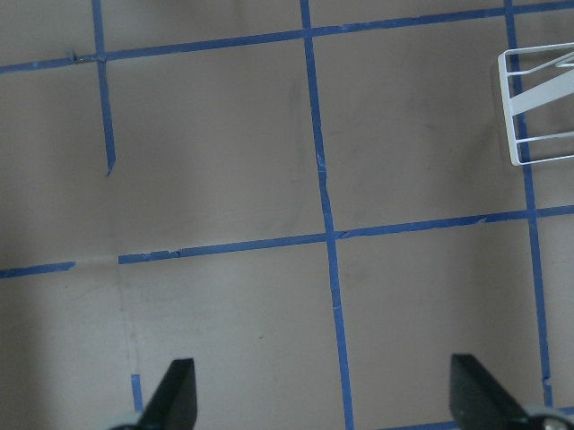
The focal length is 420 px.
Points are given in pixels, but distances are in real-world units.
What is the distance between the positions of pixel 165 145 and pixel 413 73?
0.302 meters

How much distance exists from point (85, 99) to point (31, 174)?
0.355ft

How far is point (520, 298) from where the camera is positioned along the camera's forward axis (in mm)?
492

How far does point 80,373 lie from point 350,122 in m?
0.436

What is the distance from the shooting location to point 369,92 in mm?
487

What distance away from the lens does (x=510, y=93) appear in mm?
486

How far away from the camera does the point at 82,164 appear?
489mm

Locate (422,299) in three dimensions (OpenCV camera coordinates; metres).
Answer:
(0.158, 0.100, 0.492)

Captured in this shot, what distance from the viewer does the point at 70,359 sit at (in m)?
0.494

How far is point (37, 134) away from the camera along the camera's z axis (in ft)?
1.603

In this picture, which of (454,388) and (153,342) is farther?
(153,342)

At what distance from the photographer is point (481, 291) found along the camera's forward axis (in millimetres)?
492

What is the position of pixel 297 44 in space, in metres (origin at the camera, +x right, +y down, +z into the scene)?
(0.010, -0.199, 0.487)

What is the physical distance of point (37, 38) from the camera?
0.486m

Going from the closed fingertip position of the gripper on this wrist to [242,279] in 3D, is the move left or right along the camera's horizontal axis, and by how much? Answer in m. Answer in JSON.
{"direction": "left", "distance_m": 0.066}

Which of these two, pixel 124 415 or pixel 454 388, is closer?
pixel 454 388

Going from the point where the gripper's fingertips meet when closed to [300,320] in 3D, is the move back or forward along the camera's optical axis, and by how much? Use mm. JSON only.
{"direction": "forward", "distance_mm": 332}

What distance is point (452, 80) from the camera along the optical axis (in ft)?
1.597

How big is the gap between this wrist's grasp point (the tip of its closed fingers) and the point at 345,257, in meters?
0.336

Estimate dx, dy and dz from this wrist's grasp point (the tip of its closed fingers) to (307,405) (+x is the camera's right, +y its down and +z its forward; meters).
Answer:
(0.010, 0.168, 0.334)

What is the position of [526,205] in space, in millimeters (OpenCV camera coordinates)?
(280, -11, 489)

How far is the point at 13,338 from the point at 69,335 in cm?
6.7

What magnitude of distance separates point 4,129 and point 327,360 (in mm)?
469

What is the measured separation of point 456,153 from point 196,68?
320mm
